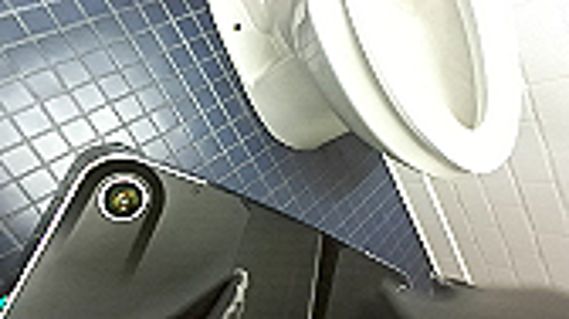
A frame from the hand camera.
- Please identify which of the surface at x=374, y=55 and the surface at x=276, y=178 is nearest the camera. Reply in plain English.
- Comparing how far the surface at x=374, y=55 and the surface at x=276, y=178 are from the camera, the nearer is the surface at x=374, y=55.
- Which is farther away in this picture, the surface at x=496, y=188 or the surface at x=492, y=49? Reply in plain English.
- Of the surface at x=496, y=188 and the surface at x=492, y=49, the one with the larger depth is the surface at x=496, y=188.
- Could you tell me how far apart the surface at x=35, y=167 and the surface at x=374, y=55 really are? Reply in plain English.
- Straight-line distance, the surface at x=35, y=167 to the surface at x=374, y=55: 61.1 cm.
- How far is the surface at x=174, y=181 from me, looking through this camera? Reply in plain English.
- The picture puts the surface at x=174, y=181 at a depth of 41.0 cm.
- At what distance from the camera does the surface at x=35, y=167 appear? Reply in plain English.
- In this image, the depth of the surface at x=35, y=167 is roughly 55.6 cm.
